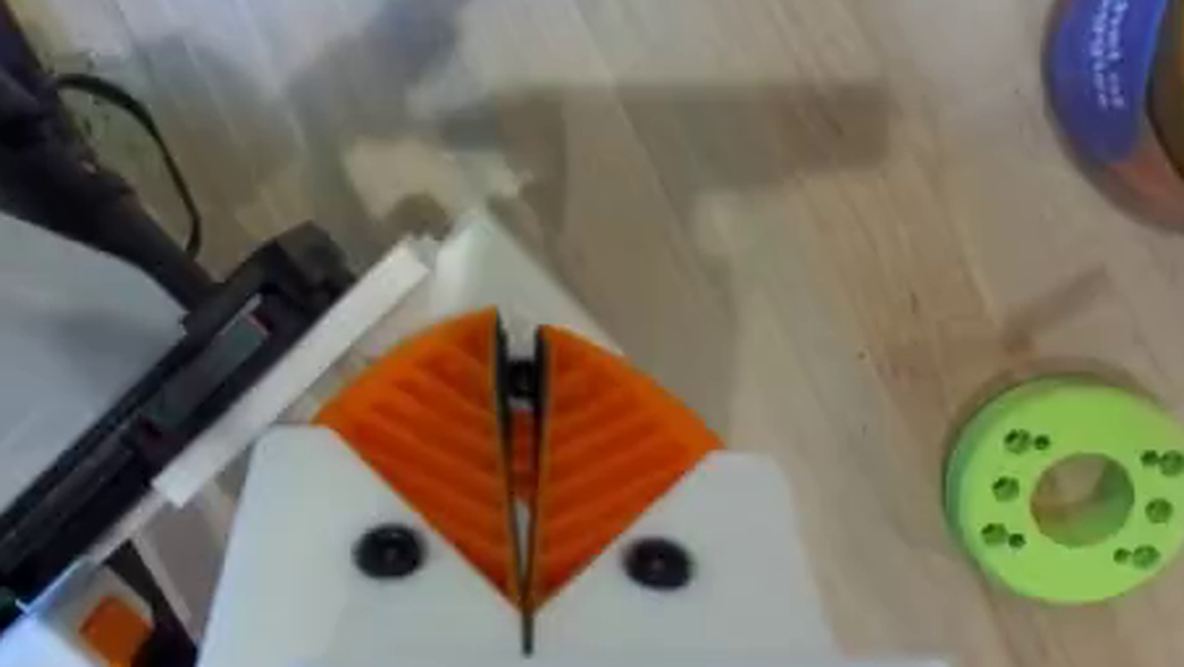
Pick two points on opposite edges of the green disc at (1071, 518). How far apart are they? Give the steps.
True span ≈ 8.9 cm
Endpoints: (1071, 377), (1071, 602)
Apparent span = 602 − 377 = 225 px
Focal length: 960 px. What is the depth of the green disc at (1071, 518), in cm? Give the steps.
Distance from the camera = focal length × true span / apparent span = 960 × 8.9 / 225 = 38.0 cm
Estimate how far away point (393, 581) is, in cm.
11.3
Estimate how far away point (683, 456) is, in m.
0.137
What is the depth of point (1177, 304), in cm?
36.5
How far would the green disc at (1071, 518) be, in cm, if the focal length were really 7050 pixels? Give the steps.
Distance from the camera = focal length × true span / apparent span = 7050 × 8.9 / 225 = 278.9 cm
